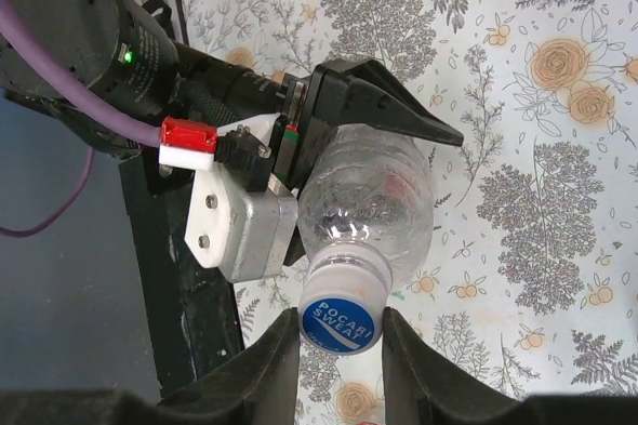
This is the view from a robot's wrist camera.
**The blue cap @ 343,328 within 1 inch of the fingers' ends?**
Yes.

